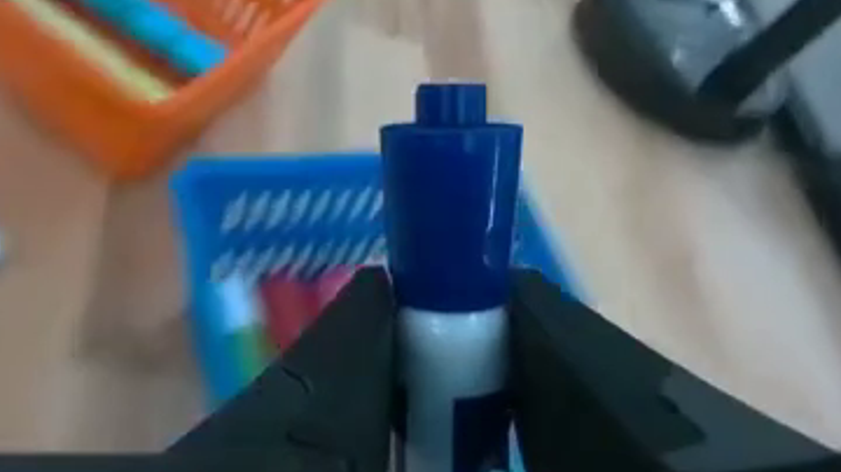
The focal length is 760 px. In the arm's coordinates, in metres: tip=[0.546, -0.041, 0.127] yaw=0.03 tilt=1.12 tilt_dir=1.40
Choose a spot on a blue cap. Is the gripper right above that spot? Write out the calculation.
Blue cap: pixel (449, 197)
Spot straight below the gripper: (452, 295)
Offset right in the picture ≈ -0.012 m
Offset up in the picture ≈ -0.003 m
Picture right, in the arm's axes = (cos(yaw), sin(yaw)) = (cos(0.03), sin(0.03)) = (1.000, 0.030)
Picture up, in the arm's axes = (-sin(yaw), cos(yaw)) = (-0.030, 1.000)
Move = offset right × picture right + offset up × picture up = -0.012 × (1.000, 0.030) + (-0.003) × (-0.030, 1.000) = (-0.012, -0.003) m
Target = tip + move = (0.546, -0.041) + (-0.012, -0.003) = (0.534, -0.044) m
Distance to move = √((-0.012)² + (-0.003)²) = 0.012 m
Lined up (within 0.02 m)? 0.012 < 0.02, so yes
